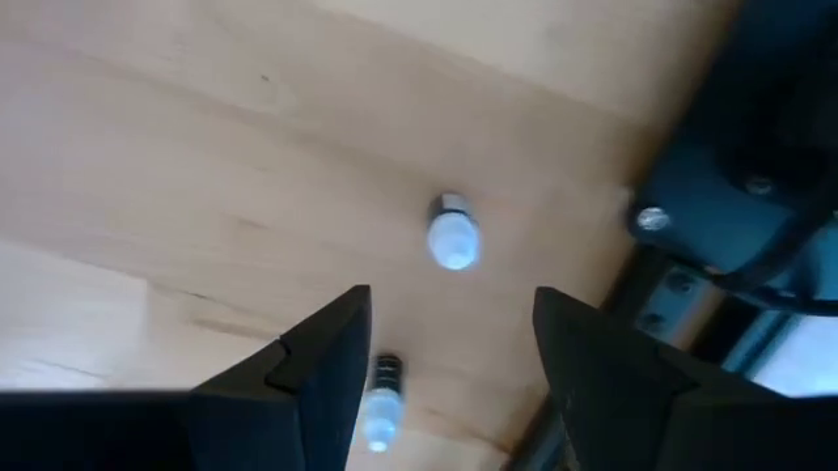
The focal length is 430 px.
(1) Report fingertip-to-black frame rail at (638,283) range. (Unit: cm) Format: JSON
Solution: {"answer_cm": 11.6}
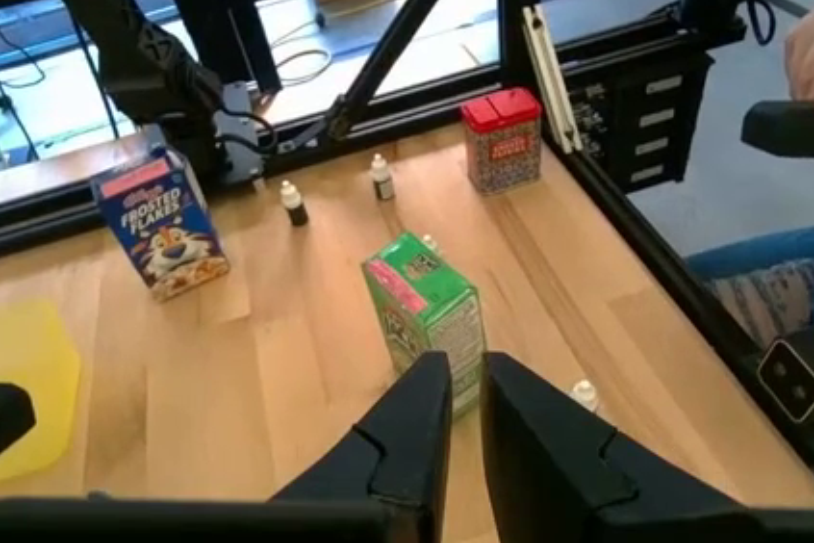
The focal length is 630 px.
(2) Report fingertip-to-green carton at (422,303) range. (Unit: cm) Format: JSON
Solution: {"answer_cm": 25.8}
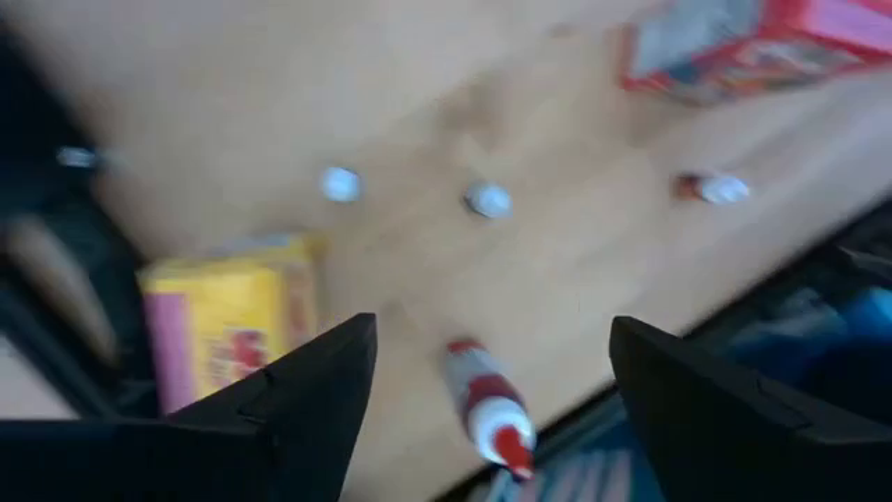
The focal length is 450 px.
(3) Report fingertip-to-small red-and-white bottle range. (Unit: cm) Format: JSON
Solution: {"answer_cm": 11.9}
